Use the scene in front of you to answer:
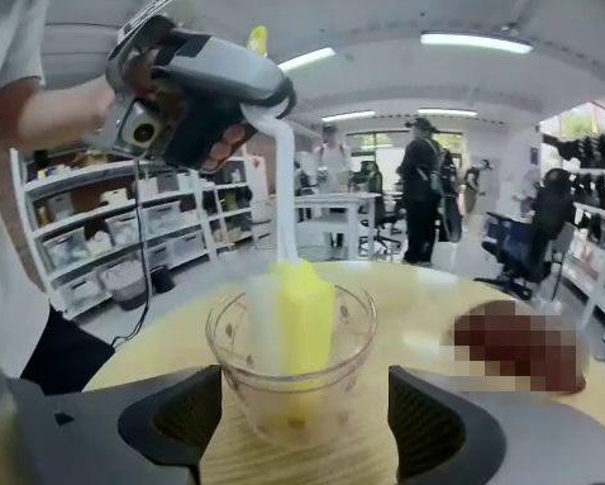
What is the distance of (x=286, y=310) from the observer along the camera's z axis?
3.20 inches

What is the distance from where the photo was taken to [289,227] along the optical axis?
98 mm

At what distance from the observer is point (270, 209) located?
3.614m

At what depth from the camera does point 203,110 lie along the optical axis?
0.129 meters

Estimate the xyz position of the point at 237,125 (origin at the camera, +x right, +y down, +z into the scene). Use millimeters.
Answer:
(-47, -87, 130)

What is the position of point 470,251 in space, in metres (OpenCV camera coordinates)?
(2.529, 0.046, 2.357)

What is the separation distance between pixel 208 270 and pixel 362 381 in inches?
102.02

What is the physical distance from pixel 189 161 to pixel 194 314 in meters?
0.193

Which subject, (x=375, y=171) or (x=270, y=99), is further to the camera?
(x=375, y=171)

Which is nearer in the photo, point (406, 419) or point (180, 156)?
point (406, 419)

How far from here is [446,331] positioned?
0.168m

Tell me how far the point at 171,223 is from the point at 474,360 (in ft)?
8.751

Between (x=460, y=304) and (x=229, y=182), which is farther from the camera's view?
(x=229, y=182)

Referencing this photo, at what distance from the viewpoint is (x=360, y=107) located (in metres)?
3.726

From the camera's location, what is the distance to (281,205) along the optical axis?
99 mm

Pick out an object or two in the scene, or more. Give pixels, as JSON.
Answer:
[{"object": "clear plastic cup", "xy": [287, 391]}]

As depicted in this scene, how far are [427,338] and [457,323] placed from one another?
0.040 metres

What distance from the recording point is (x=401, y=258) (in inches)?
92.14
